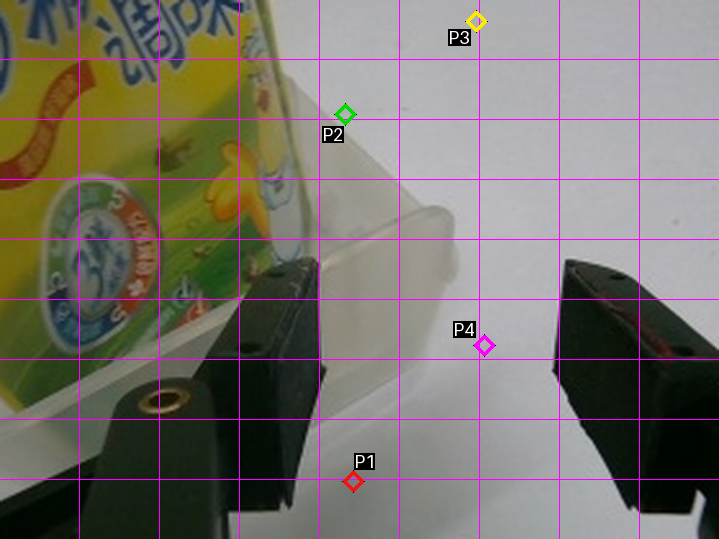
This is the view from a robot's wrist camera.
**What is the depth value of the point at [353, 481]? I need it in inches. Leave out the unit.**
7.2

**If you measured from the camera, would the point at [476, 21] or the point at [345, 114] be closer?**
point at [345, 114]

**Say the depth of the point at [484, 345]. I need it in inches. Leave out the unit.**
8.5

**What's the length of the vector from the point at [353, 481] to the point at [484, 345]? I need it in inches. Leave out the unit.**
2.8

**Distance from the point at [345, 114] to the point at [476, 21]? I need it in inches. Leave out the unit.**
5.4

